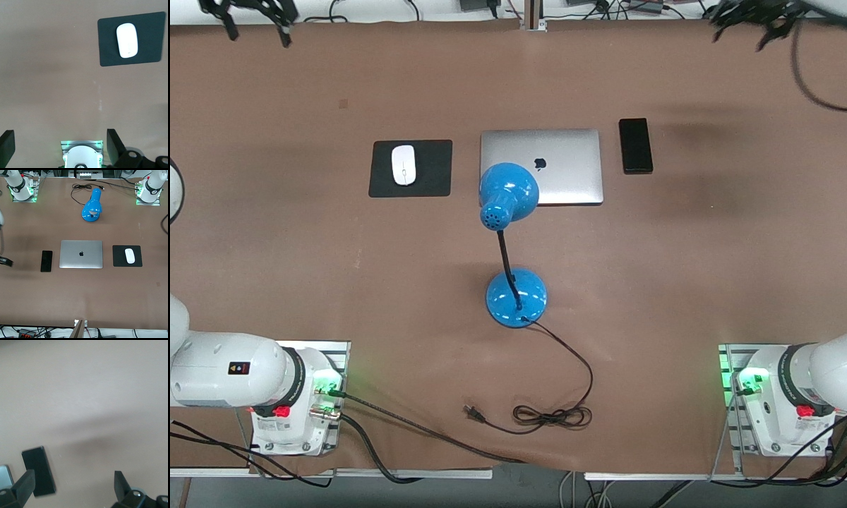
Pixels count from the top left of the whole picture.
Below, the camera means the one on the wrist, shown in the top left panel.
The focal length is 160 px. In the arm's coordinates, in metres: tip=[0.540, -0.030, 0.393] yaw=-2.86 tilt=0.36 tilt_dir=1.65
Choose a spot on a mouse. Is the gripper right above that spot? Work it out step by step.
Mouse: at (127, 40)
Where the gripper would land: (76, 41)
Gap right in the picture ≈ 0.161 m
Gap up in the picture ≈ 0.006 m
Picture right, in the arm's axes = (cos(yaw), sin(yaw)) = (cos(-2.86), sin(-2.86)) = (-0.961, -0.278)
Picture up, in the arm's axes = (-sin(yaw), cos(yaw)) = (0.278, -0.961)
Move = gap right × picture right + gap up × picture up = 0.161 × (-0.961, -0.278) + 0.006 × (0.278, -0.961) = (-0.153, -0.051) m
Target = tip + move = (0.540, -0.030) + (-0.153, -0.051) = (0.387, -0.081) m
Length of the move = √((-0.153)² + (-0.051)²) = 0.161 m
Lined up (within 0.02 m)? 0.161 ≥ 0.02, so no
